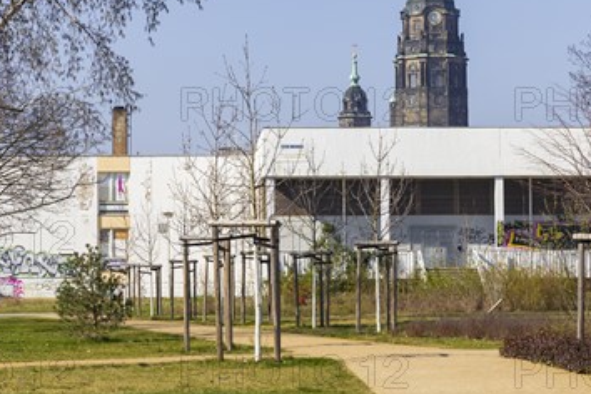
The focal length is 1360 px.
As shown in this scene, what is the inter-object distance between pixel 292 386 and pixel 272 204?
122 ft

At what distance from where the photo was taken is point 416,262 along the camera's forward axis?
1940 inches

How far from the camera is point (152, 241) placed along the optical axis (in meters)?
62.1

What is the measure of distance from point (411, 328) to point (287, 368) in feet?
31.7

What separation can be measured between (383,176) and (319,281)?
20.6 m

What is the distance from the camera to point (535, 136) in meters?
57.2

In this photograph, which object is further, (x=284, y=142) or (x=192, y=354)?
(x=284, y=142)

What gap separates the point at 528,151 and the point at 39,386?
42869 millimetres

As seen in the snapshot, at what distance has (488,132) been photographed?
5806 cm

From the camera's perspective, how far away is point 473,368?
18.9 m

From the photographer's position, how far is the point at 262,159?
5218 cm

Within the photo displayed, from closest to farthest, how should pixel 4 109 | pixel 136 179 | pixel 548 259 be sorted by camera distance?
1. pixel 4 109
2. pixel 548 259
3. pixel 136 179

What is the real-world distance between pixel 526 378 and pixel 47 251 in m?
57.3

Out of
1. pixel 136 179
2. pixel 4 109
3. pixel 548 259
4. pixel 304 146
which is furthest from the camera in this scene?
pixel 136 179

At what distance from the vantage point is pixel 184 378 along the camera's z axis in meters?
17.6

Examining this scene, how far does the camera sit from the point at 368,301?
134 feet

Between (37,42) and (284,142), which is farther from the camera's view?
(284,142)

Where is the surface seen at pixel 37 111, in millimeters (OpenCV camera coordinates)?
(-6128, -2047, 32593)

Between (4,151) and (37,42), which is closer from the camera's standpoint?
(37,42)

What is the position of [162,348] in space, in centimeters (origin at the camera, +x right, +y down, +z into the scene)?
(-241, 275, 2502)

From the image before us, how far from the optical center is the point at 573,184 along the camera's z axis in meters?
48.8

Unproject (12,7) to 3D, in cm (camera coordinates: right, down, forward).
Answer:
(-516, -345, 2494)

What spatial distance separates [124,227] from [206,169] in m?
10.5
